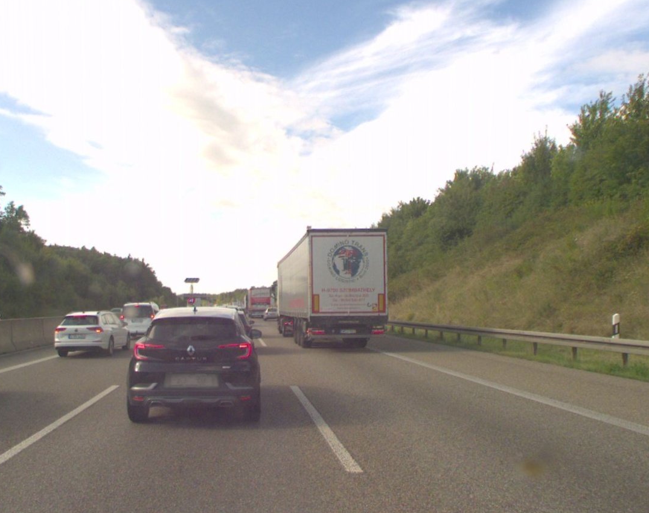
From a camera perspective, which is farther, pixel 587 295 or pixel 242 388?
pixel 587 295

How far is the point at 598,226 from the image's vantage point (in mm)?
36069

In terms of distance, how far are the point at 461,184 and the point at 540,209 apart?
19.2 metres

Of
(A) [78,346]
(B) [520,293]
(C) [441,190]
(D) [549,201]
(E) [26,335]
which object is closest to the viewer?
(A) [78,346]

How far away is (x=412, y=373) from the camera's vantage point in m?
13.5

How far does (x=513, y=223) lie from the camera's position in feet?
157

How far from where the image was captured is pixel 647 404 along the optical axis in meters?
9.57

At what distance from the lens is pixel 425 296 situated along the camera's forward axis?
45396 millimetres

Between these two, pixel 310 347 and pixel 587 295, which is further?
pixel 587 295

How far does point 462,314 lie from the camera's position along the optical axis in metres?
33.4

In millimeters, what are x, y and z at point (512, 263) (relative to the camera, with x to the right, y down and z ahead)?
(11306, 598, 39416)

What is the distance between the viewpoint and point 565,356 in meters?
17.2

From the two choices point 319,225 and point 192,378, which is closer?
point 192,378

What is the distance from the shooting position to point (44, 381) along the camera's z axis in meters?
11.6

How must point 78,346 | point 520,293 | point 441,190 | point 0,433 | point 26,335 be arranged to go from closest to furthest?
point 0,433 < point 78,346 < point 26,335 < point 520,293 < point 441,190

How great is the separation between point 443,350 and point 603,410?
36.0ft

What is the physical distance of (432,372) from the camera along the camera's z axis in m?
13.9

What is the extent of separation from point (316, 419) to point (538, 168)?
49444 mm

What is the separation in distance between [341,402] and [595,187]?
36.9 meters

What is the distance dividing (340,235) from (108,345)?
819 centimetres

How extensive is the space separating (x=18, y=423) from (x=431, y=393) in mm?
6706

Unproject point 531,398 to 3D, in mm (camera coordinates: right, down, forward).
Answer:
(3218, 2293, 9987)

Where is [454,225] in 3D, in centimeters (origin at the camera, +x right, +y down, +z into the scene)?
(1162, -267, 5849)
